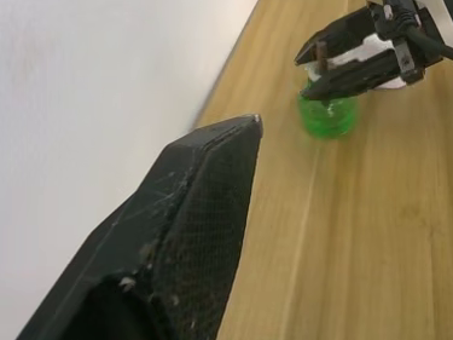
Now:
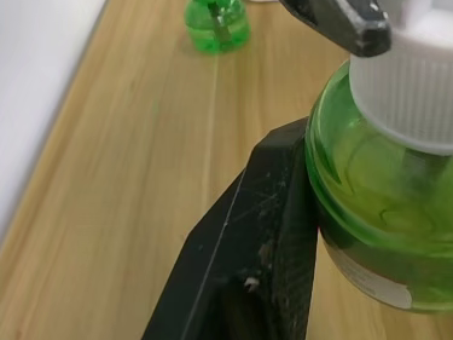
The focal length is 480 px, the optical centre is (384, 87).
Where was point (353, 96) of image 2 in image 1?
moved
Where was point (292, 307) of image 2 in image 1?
on the gripper
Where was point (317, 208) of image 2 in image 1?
on the gripper
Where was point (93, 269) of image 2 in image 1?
out of view
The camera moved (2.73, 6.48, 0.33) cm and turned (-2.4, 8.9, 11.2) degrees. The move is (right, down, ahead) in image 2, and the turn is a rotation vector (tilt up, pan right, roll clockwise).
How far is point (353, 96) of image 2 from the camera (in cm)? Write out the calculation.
In image 1: it moved, so can't triangulate
Estimated depth ≈ 6.7 cm
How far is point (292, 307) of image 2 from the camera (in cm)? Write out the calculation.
In image 1: it moves with the camera, so can't triangulate
Estimated depth ≈ 6.4 cm
